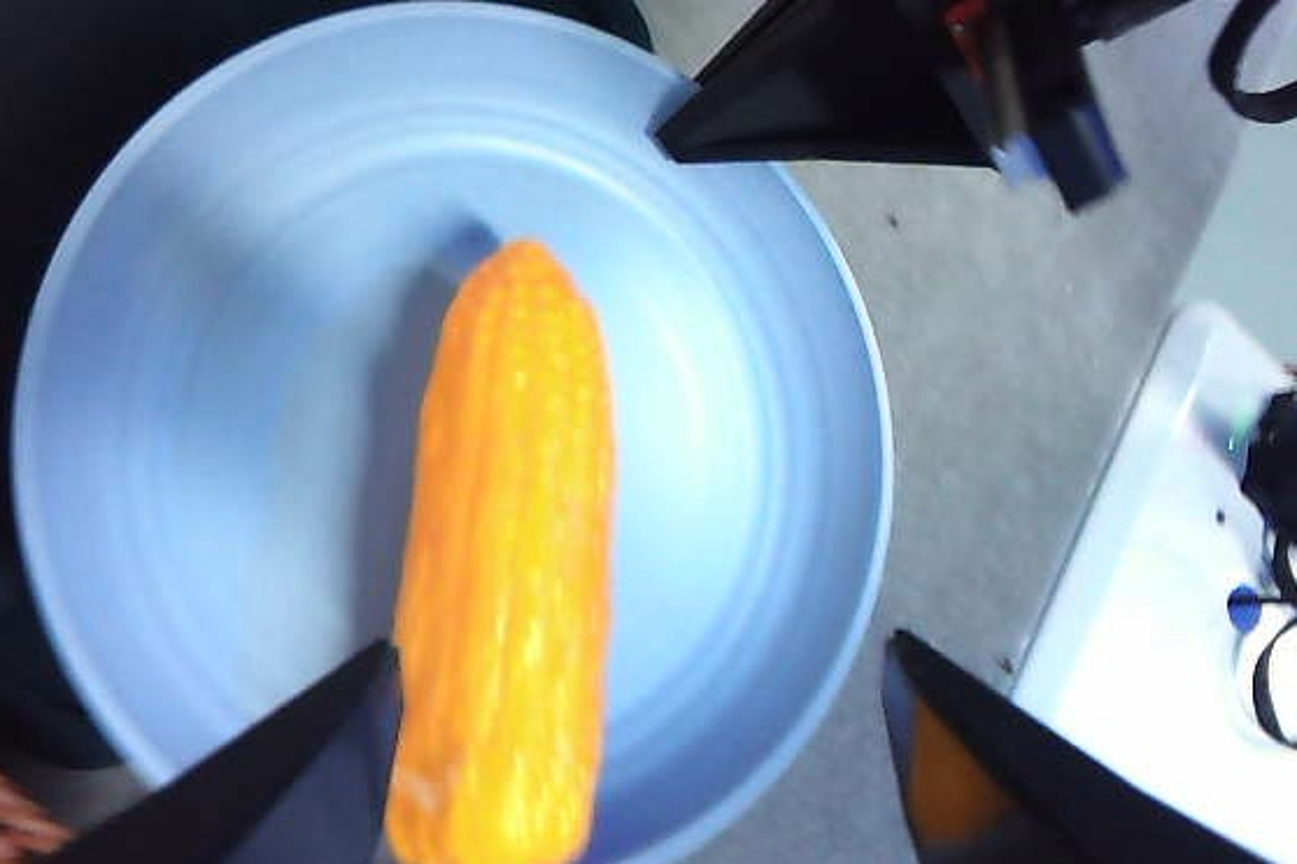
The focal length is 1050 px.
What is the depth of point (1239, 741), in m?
0.429
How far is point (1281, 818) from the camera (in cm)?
43.4
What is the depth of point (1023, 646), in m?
0.389
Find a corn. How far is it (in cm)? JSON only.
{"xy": [501, 597], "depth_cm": 21.6}
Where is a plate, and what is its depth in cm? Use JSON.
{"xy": [210, 317], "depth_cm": 24.7}
